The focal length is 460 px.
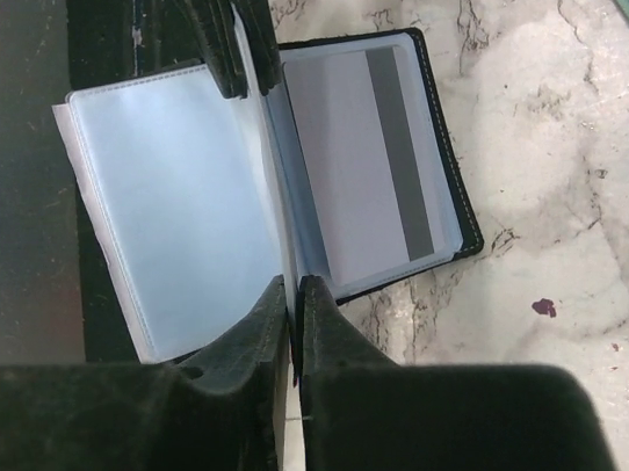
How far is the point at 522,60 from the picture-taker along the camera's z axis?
192mm

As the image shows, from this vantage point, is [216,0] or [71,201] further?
[71,201]

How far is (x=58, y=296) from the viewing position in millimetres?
329

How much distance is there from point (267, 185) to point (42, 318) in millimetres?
270

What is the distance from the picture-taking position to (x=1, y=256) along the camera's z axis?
0.356 m

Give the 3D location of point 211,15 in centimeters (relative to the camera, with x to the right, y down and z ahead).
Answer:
(-2.5, -5.4, 11.0)

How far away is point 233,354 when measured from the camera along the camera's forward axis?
8.6 cm

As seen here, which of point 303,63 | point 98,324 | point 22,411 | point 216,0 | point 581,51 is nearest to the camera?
point 22,411

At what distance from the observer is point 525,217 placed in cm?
19.6

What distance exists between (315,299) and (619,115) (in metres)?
0.150

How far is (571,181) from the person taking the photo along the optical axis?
0.616 ft

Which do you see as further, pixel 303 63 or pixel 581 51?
pixel 581 51

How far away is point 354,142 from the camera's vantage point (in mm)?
172

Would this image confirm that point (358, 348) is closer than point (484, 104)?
Yes

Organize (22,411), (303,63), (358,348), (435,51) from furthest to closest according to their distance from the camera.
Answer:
(435,51) → (303,63) → (358,348) → (22,411)

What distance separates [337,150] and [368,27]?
9.0 centimetres

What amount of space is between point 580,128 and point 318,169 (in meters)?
0.112

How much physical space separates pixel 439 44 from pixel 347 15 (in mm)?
50

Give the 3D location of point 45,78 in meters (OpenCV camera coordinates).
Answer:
(-0.191, -0.112, 0.321)

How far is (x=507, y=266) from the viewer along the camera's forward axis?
0.659 ft

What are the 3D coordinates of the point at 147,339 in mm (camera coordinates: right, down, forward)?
(-58, 36, 158)

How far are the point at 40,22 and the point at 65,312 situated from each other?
208 millimetres

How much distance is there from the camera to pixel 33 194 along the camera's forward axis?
1.100ft
